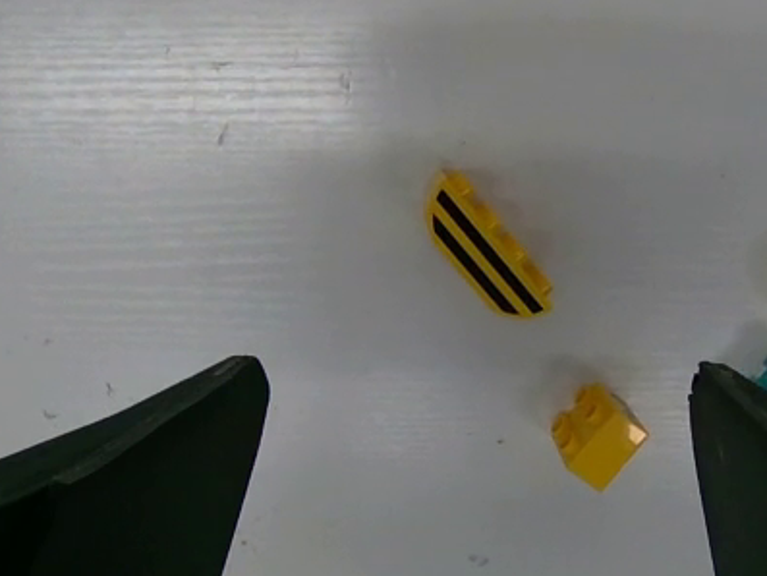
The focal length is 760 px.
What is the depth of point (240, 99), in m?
0.278
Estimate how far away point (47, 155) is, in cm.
27.4
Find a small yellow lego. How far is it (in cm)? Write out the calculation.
Location: (597, 435)
Opposite edges: (568, 468), (623, 403)
Apparent span = √((623 - 568)² + (468 - 403)²) = 85 px
True span ≈ 3.4 cm
Depth = focal length × true span / apparent span = 760 × 3.4 / 85 = 30.4 cm
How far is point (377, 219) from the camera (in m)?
0.297
